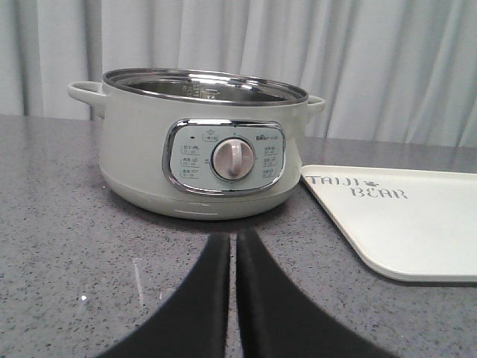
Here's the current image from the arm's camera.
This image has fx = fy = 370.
Suppose I mirror this picture across its horizontal axis. Would the tray located at column 408, row 221 then appear on the left or right? right
If you stood beside the camera facing the same way as the lens, which side is the tray located at column 408, row 221 on, right or left? right
